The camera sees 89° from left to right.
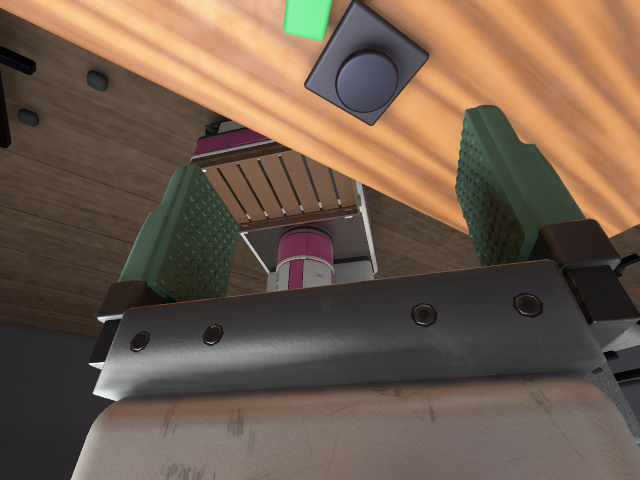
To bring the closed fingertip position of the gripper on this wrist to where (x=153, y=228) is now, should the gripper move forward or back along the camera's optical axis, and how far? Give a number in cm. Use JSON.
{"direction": "back", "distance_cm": 2.4}

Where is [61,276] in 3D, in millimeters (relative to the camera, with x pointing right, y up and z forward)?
(-1668, -235, 2120)

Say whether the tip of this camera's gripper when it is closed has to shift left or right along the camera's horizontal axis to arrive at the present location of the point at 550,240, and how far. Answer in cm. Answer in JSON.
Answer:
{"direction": "right", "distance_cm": 4.5}

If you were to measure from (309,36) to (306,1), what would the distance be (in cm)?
2.8

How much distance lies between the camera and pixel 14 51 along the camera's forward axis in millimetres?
1042

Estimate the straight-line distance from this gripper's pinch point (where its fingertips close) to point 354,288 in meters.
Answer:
0.070

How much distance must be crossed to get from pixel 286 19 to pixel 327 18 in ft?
0.122

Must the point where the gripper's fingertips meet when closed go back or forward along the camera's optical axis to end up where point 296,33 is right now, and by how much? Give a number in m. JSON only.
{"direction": "forward", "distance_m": 0.178}

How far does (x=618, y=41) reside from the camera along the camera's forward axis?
0.340 m

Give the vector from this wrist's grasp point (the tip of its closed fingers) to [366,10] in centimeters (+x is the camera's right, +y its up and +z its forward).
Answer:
(3.9, 19.2, 18.1)

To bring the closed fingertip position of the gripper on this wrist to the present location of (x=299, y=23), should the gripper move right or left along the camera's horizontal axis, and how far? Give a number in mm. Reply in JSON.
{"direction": "left", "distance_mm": 23}

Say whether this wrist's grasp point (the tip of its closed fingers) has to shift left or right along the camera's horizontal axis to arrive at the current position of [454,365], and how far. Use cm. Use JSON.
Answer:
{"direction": "right", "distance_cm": 1.8}

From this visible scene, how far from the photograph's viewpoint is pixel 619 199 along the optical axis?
523 mm

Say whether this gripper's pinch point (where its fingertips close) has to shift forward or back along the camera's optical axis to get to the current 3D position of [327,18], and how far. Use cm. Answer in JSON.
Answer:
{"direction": "forward", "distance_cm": 16.9}

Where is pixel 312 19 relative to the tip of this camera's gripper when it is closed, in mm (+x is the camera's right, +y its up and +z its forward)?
(-11, 175, 169)

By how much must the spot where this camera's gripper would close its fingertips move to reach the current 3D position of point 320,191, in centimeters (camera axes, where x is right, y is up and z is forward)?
(-0.3, 14.6, 102.7)

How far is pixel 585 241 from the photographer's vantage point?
0.068 meters

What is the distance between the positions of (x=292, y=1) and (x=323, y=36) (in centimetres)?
3.9

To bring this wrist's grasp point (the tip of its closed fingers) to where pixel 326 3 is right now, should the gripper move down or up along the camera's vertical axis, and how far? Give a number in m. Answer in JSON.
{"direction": "up", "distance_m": 0.183}

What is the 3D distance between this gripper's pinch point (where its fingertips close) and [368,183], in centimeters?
37.8
